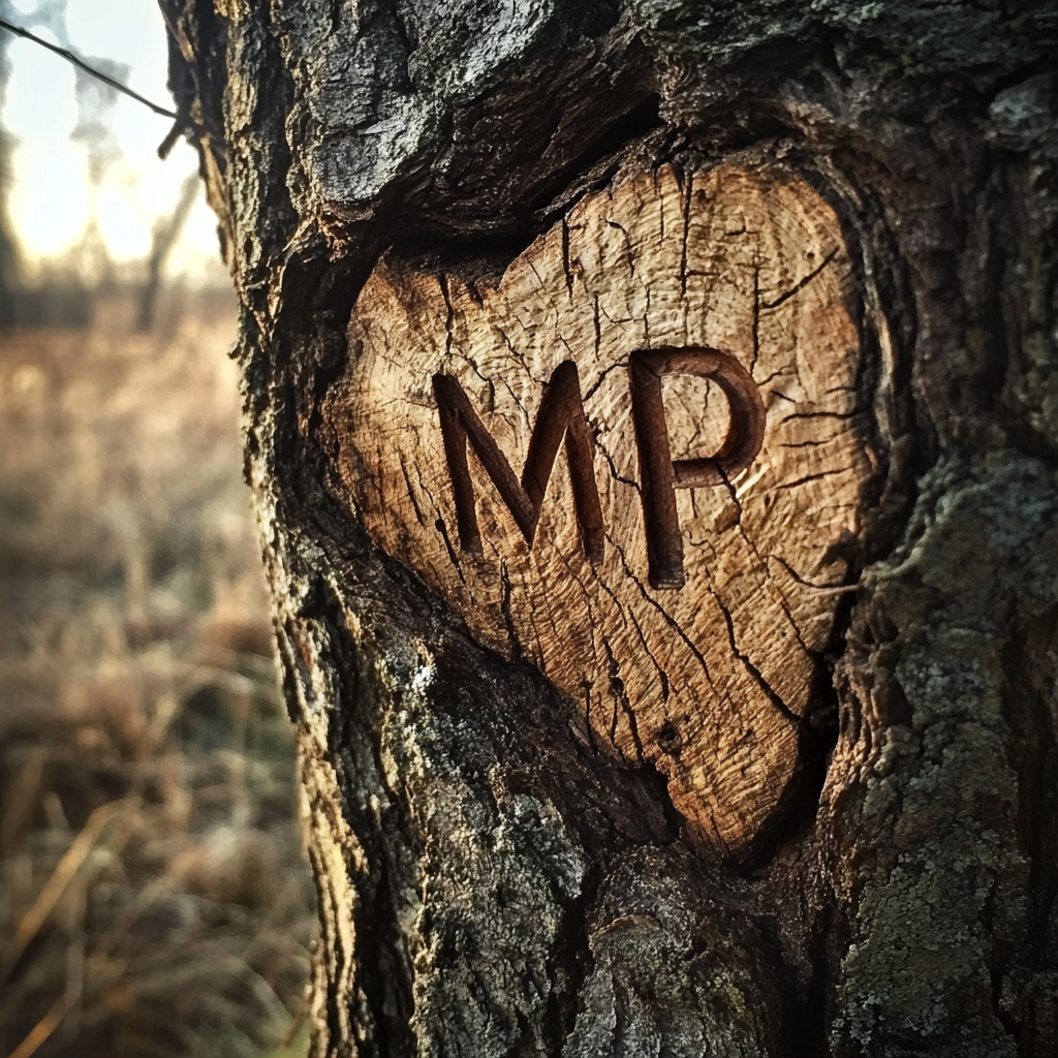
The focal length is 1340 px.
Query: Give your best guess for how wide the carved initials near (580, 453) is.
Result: 9.4 centimeters
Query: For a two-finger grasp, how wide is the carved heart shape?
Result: 14.8 centimeters
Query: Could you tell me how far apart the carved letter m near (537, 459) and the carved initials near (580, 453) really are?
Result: 1.6 centimeters
